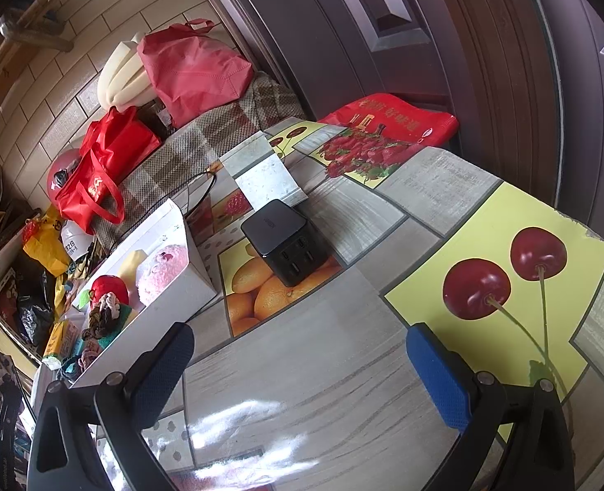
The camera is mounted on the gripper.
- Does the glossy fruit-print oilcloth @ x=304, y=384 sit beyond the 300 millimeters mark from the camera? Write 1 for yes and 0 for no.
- 0
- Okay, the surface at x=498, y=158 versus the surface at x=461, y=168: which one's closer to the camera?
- The surface at x=461, y=168
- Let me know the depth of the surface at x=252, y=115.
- 574 millimeters
